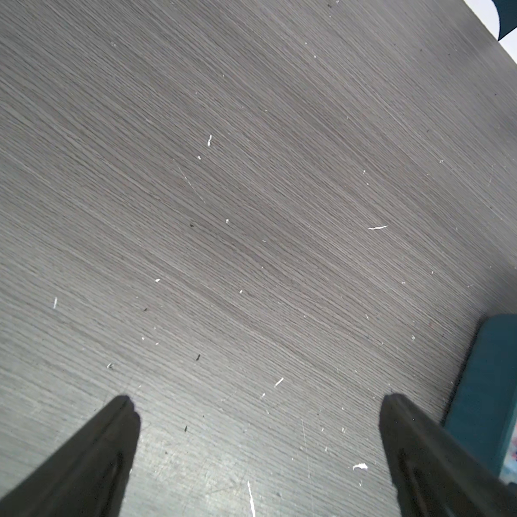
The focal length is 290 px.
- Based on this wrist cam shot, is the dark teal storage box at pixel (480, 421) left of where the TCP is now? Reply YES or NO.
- NO
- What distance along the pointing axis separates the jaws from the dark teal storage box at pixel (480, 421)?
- Estimated 0.105 metres.
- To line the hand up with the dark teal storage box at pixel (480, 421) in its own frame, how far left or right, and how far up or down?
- The gripper should go 0.207 metres to the right and 0.161 metres down.
